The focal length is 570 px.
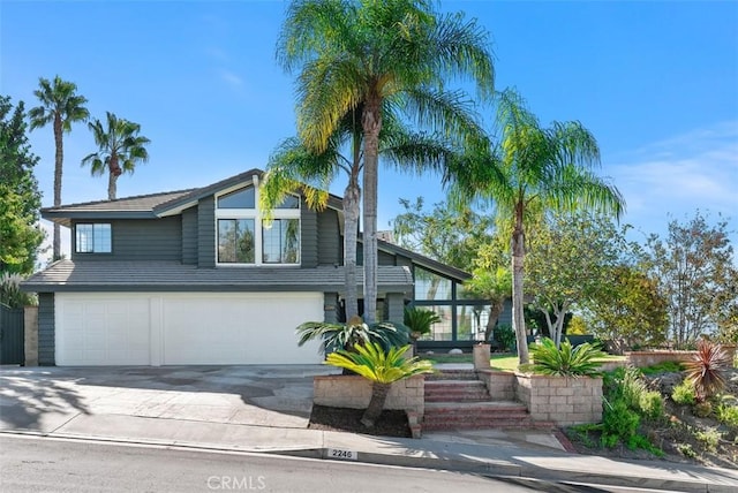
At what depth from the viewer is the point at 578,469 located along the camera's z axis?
30.1ft

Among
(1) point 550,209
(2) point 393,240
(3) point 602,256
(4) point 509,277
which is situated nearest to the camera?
(1) point 550,209

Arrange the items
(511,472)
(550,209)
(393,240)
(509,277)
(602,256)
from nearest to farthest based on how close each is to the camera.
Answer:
(511,472) < (550,209) < (602,256) < (509,277) < (393,240)

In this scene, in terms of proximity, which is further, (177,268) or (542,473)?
(177,268)

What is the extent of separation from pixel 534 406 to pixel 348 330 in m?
4.13

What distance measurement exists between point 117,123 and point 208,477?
3018 cm

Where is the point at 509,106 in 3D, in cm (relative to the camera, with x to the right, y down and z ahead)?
(330, -330, 1351)

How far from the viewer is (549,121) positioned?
1345cm

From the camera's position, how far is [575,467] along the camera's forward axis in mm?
9328

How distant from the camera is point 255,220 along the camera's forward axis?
18.6 meters

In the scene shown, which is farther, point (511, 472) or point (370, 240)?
point (370, 240)

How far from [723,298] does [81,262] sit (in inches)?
770

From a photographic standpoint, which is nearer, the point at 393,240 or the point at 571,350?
the point at 571,350

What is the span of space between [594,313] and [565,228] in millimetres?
2819

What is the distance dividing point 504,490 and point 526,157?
7712 mm

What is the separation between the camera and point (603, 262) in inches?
677

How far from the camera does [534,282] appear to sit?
17828 millimetres

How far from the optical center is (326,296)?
17.9m

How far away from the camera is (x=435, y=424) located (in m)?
11.4

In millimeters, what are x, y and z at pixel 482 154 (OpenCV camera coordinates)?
(2619, -2114, 13227)

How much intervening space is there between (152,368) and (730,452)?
14655 mm

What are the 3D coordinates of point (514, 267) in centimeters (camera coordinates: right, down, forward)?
(345, 51, 1358)

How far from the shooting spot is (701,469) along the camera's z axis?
9.99 metres
